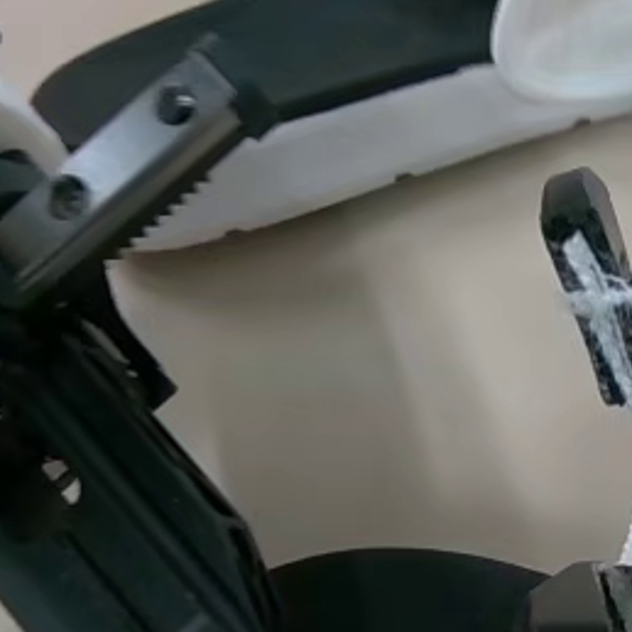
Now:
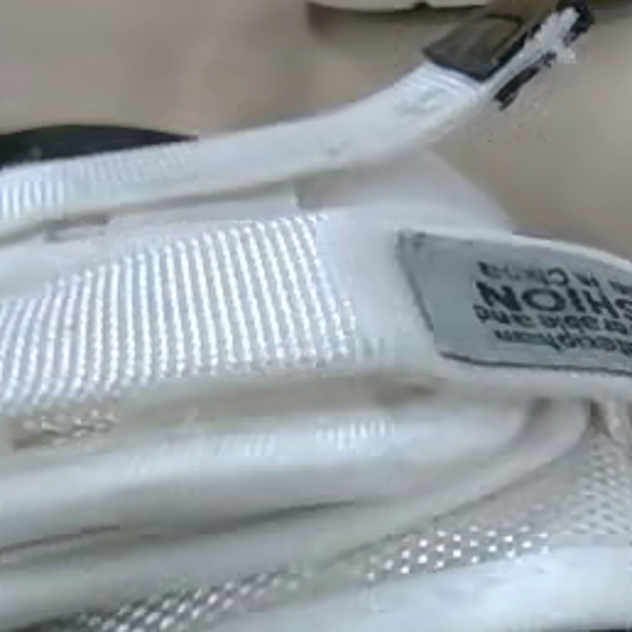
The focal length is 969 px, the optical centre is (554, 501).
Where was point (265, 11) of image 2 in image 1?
hidden
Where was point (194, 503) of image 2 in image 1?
out of view
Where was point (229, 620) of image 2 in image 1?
out of view
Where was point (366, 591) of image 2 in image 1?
out of view
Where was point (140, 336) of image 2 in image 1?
out of view
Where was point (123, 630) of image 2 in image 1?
out of view
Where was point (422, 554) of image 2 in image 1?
out of view
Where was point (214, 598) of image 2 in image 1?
out of view
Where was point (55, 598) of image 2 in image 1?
out of view
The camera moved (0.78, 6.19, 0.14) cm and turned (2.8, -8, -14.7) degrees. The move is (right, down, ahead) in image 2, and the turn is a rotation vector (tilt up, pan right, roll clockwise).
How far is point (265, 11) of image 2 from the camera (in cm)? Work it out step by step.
Match in image 1: hidden, so can't triangulate
Estimated depth ≈ 27.2 cm
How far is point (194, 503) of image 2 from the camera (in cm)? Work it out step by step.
Match in image 1: out of view, so can't triangulate
Estimated depth ≈ 6.5 cm
